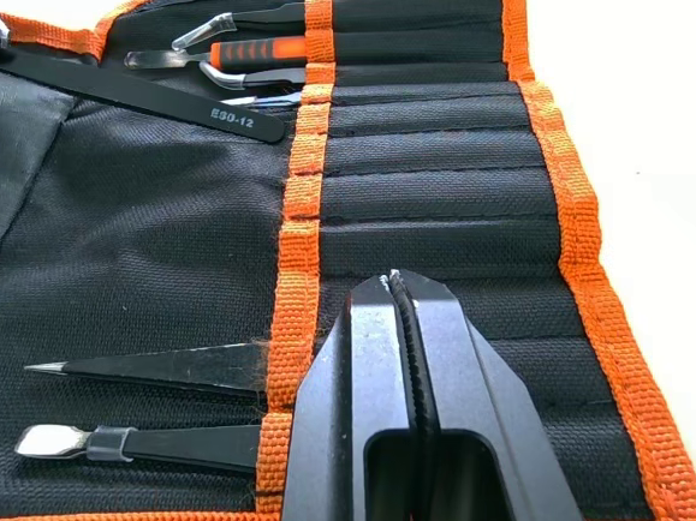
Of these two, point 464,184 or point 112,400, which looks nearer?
point 112,400

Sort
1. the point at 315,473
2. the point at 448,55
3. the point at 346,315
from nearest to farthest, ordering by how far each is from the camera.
the point at 315,473
the point at 346,315
the point at 448,55

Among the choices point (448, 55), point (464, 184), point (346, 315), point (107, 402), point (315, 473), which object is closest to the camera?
point (315, 473)

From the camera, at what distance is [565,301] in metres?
0.110

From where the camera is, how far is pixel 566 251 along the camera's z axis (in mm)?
116

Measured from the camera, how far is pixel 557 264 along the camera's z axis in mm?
117

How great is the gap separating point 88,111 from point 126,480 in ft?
0.416

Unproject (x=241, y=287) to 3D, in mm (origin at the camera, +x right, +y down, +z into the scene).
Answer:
(-27, 7, 118)

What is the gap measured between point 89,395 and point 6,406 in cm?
1.9

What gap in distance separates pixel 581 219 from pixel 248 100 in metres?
0.115

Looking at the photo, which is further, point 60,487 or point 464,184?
point 464,184

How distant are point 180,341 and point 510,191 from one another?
91mm

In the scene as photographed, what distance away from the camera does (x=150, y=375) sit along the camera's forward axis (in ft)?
0.336

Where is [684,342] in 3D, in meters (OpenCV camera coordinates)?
(0.072, 0.018, 0.100)

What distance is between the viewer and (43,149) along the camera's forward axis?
0.501 feet

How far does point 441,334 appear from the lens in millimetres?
71

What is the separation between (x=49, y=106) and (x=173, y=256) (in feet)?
0.269

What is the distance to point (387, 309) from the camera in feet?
0.252

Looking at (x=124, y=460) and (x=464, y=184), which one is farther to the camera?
(x=464, y=184)

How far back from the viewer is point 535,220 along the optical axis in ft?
0.389

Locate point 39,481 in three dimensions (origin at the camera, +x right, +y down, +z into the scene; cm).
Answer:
(-6.1, 4.4, 9.2)

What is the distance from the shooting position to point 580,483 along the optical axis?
0.286ft

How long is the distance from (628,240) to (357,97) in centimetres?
9.3
